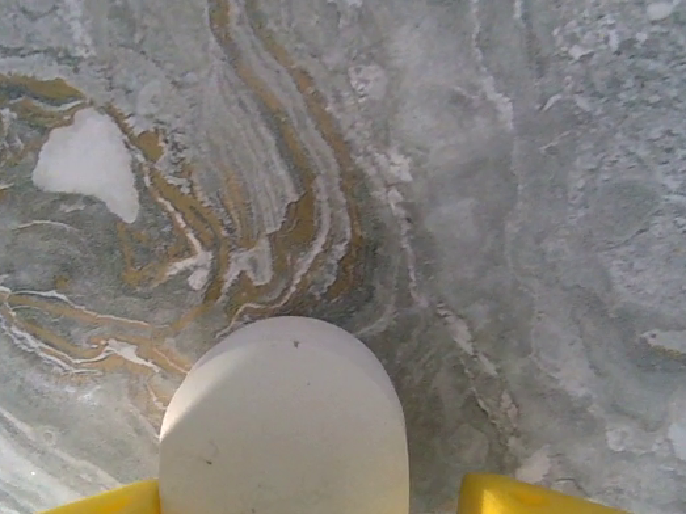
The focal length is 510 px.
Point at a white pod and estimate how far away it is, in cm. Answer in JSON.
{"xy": [286, 484], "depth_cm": 7.8}
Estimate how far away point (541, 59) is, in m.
0.087
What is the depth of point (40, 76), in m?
0.094
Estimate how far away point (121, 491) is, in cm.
8.4
